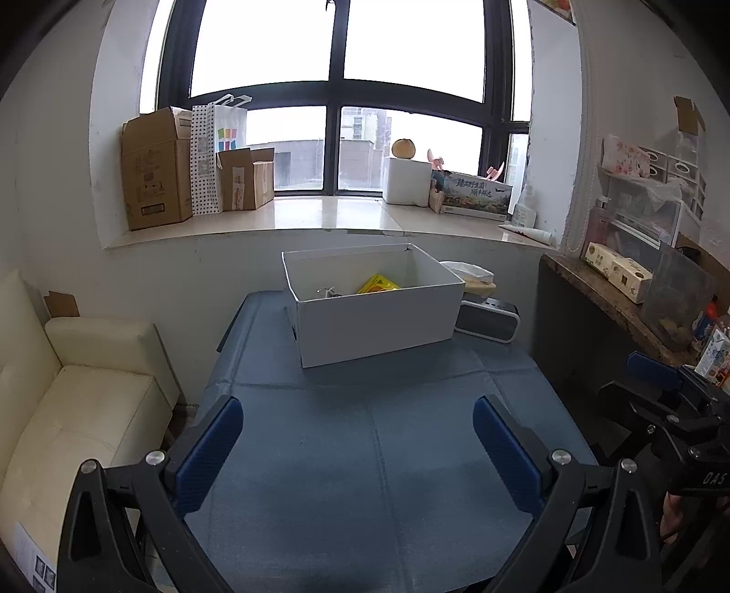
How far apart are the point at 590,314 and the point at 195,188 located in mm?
1605

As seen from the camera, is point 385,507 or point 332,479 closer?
point 385,507

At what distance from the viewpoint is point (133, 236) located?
64.3 cm

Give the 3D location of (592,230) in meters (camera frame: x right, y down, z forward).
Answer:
(0.777, -0.286, 0.664)

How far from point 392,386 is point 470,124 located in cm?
121.1

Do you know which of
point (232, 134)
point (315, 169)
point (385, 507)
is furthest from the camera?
point (315, 169)

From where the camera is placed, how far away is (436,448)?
319 millimetres

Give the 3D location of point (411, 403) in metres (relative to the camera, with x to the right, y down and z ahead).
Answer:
(0.073, 0.126, 0.383)

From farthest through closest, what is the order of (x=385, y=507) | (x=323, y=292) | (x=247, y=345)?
(x=323, y=292) → (x=247, y=345) → (x=385, y=507)

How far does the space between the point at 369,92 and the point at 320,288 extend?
90.9 cm

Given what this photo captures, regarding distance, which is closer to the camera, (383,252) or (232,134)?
(383,252)

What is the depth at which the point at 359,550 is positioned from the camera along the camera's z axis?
0.207 m

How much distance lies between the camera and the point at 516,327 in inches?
19.13

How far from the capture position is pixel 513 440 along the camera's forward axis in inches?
3.00

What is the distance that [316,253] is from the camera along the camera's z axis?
549 mm

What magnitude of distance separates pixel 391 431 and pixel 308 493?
13.4 centimetres

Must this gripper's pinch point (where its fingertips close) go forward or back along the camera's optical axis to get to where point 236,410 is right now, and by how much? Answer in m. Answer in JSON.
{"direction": "back", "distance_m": 0.028}

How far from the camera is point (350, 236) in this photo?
2.184ft

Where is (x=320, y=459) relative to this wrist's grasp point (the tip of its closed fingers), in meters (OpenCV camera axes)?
(-0.047, 0.137, 0.170)

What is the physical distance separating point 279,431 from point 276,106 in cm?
117.2

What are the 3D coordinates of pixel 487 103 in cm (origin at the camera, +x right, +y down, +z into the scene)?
(57.5, -95.8, 89.6)

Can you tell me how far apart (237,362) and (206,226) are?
463 mm

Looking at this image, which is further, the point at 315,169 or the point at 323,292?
the point at 315,169

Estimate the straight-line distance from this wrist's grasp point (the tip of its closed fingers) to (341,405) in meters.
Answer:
0.263

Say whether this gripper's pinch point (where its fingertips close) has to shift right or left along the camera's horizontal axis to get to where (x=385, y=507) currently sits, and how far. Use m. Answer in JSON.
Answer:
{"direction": "right", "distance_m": 0.028}

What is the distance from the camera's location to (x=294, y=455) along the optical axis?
302mm

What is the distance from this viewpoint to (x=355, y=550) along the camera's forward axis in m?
0.207
